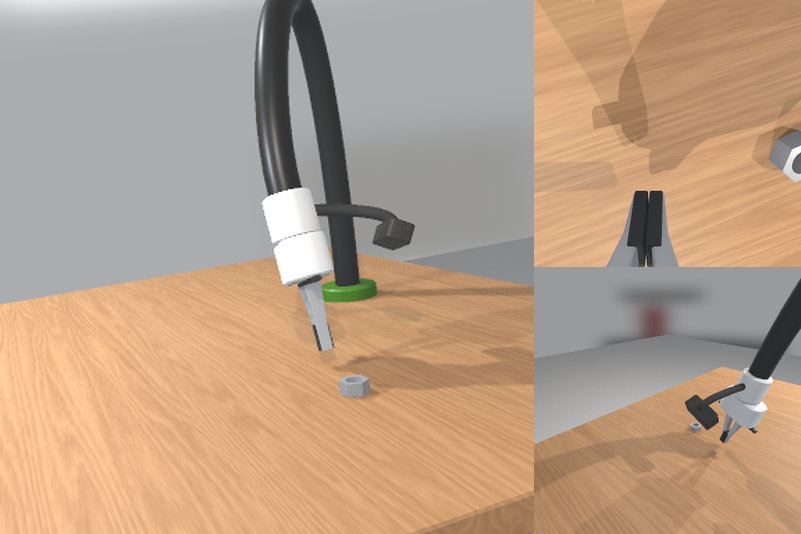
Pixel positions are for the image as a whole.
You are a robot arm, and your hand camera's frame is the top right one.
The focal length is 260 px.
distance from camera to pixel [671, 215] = 16.4 centimetres
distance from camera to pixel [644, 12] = 11.2 centimetres
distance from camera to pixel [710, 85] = 13.4 centimetres
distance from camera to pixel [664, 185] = 15.3 centimetres
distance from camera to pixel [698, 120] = 14.1 centimetres
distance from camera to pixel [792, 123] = 15.8 centimetres
